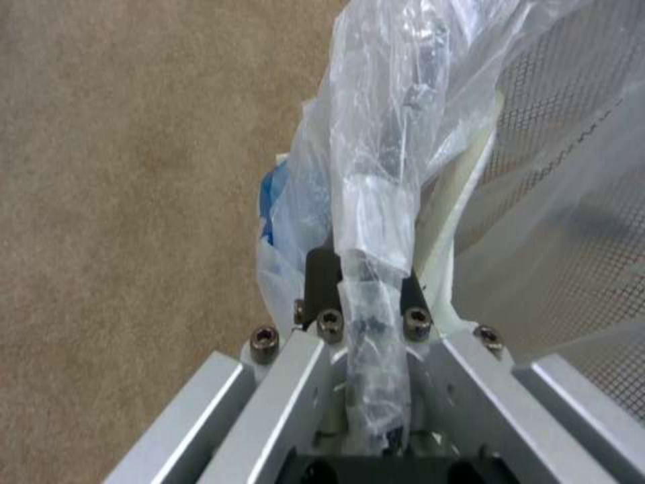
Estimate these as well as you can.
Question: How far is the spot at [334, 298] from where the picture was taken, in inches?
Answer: 4.2 in.

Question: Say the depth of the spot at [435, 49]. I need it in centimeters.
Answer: About 11.5 cm from the camera.

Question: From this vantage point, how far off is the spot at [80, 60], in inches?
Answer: The camera is 17.2 in from the spot at [80, 60].

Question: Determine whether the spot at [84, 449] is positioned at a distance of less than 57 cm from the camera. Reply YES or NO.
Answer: YES

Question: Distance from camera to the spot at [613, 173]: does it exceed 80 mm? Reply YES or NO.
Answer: YES

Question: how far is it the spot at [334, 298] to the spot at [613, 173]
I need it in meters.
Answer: Straight line: 0.177 m.

